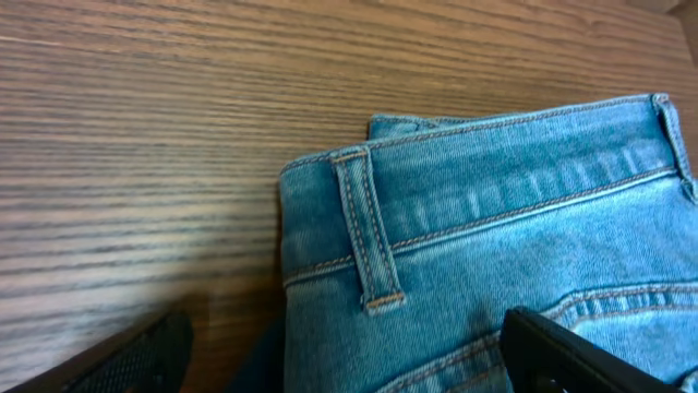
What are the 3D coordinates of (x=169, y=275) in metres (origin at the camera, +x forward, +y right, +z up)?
(0.112, -0.056, -0.026)

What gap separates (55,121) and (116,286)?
56 millimetres

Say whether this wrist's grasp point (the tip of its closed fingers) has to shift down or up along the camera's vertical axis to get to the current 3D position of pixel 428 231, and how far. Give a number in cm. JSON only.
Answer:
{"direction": "up", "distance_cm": 2.3}

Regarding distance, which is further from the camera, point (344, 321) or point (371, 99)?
point (371, 99)

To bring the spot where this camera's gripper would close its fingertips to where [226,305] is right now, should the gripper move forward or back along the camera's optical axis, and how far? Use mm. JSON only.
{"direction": "forward", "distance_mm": 21}

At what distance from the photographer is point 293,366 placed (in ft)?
0.326

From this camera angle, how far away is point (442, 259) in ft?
0.359

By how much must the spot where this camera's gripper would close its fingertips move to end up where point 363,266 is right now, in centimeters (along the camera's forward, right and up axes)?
(0.9, 0.5, 1.4)

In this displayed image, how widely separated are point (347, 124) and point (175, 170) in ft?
0.223

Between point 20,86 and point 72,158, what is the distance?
0.027 metres

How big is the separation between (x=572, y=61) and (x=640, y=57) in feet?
0.237

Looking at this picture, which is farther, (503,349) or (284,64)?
(284,64)

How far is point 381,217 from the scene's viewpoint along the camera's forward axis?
0.108 meters

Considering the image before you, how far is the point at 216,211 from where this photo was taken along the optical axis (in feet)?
0.399

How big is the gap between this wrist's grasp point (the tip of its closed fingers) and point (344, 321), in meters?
0.005

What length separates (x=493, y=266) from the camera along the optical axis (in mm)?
112

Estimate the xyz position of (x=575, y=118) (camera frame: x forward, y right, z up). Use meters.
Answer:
(0.136, 0.089, 0.030)

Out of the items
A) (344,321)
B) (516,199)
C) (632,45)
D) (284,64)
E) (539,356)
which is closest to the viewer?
(539,356)

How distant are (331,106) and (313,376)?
0.100 meters

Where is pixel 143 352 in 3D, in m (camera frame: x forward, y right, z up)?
(0.073, -0.042, -0.033)

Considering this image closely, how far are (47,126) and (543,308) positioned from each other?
0.549ft

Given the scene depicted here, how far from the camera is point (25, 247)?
10.1cm

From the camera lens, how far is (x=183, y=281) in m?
0.113

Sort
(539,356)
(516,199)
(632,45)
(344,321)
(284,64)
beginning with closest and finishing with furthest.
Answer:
1. (539,356)
2. (344,321)
3. (516,199)
4. (284,64)
5. (632,45)

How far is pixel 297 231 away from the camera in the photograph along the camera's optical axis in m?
0.109

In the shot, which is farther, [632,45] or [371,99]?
[632,45]

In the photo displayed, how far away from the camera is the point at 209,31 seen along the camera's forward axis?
13.5 centimetres
